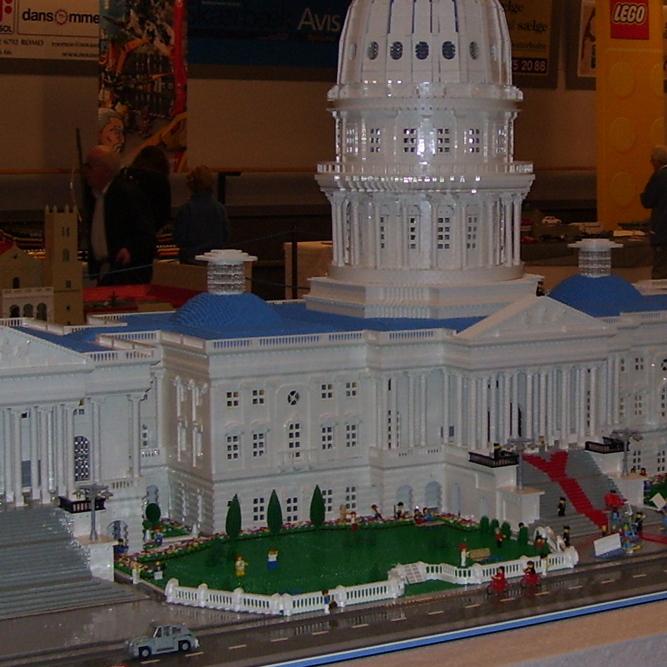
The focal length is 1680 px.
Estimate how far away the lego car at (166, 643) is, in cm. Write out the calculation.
Edge pixels: (125, 649), (197, 637)
Real size ≈ 12.3 cm
Size in the image = sqrt((197 - 125)^2 + (649 - 637)^2) = 73 px
Distance from the camera = focal length * real size / size in the image = 1680 * 12.3 / 73 = 283.1 cm
